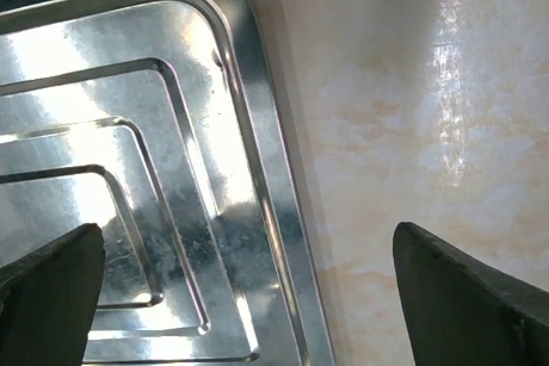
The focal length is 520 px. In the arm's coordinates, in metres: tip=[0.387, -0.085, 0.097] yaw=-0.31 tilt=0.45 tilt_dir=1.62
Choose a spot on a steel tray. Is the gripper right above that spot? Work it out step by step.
Steel tray: pixel (13, 112)
Going straight down, the gripper lands at: (279, 137)
Gap right in the image ≈ -0.124 m
Gap up in the image ≈ 0.000 m
Image right, in the arm's axes = (cos(yaw), sin(yaw)) = (cos(-0.31), sin(-0.31)) = (0.952, -0.305)
Image up, in the arm's axes = (-sin(yaw), cos(yaw)) = (0.305, 0.952)
Move = gap right × image right + gap up × image up = -0.124 × (0.952, -0.305) + 0.000 × (0.305, 0.952) = (-0.118, 0.038) m
Target = tip + move = (0.387, -0.085) + (-0.118, 0.038) = (0.269, -0.047) m
Length of the move = √((-0.118)² + 0.038²) = 0.124 m
Lined up (within 0.02 m)? 0.124 ≥ 0.02, so no
